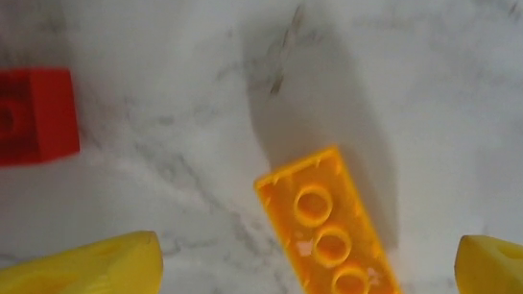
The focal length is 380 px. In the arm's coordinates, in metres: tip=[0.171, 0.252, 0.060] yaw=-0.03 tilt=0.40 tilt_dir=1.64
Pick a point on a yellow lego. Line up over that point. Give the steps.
Yellow lego: pixel (331, 243)
Where the gripper would land: (314, 207)
Gap right in the image ≈ 0.006 m
Gap up in the image ≈ -0.013 m
Image right, in the arm's axes = (cos(yaw), sin(yaw)) = (cos(-0.03), sin(-0.03)) = (1.000, -0.030)
Image up, in the arm's axes = (-sin(yaw), cos(yaw)) = (0.030, 1.000)
Move = gap right × image right + gap up × image up = 0.006 × (1.000, -0.030) + (-0.013) × (0.030, 1.000) = (0.006, -0.013) m
Target = tip + move = (0.171, 0.252) + (0.006, -0.013) = (0.177, 0.239) m
Distance to move = √(0.006² + (-0.013)²) = 0.014 m
Lined up to begin with (within 0.02 m)? 0.014 < 0.02, so yes
